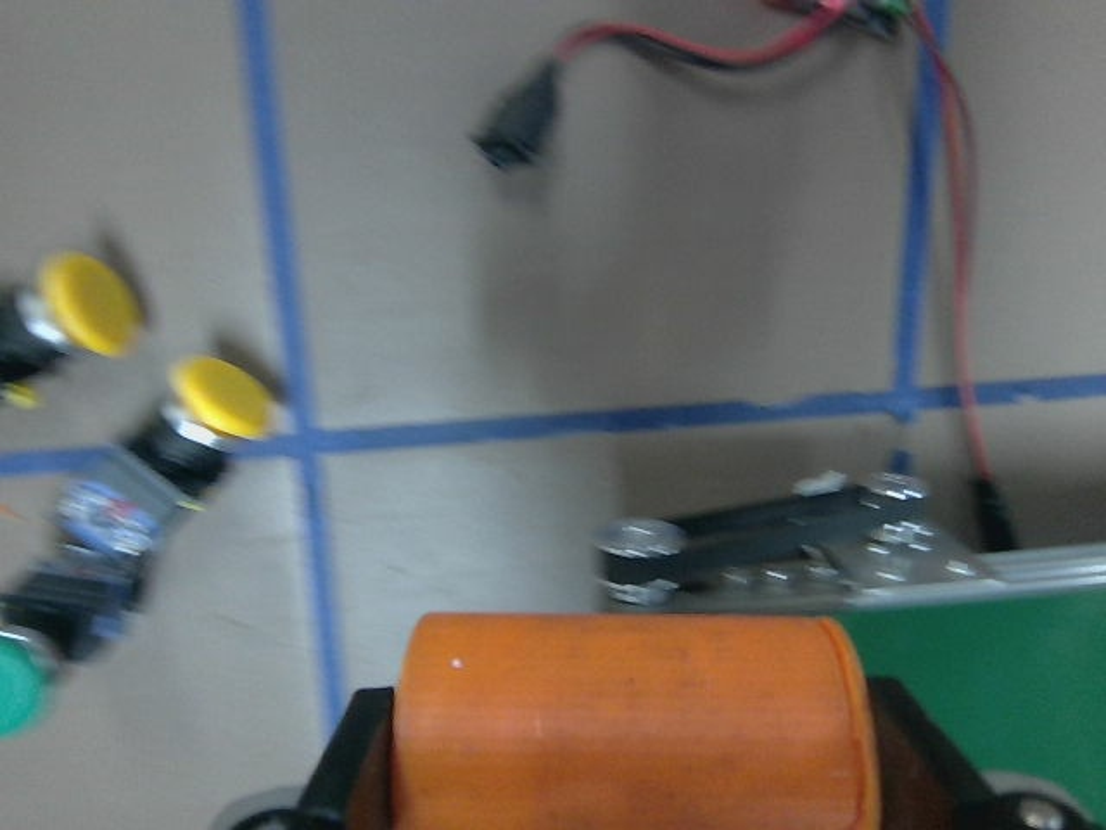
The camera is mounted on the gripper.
> Range to the yellow button at [90, 301]?
(A) 11cm (B) 48cm (C) 29cm (D) 18cm
(C) 29cm
> When you look at this photo, can you tell me which of the two, the orange cylinder or the green button at [25, 683], is positioned farther away from the camera that took it?
(A) the green button (B) the orange cylinder
(A) the green button
> How much distance lies between the orange cylinder at [536, 721] and the yellow button at [90, 301], point to point?
(A) 25cm (B) 15cm (C) 9cm (D) 5cm
(A) 25cm
> Is the breadth of the yellow button at [90, 301] smaller than 1.7cm?
(A) Yes (B) No
(B) No
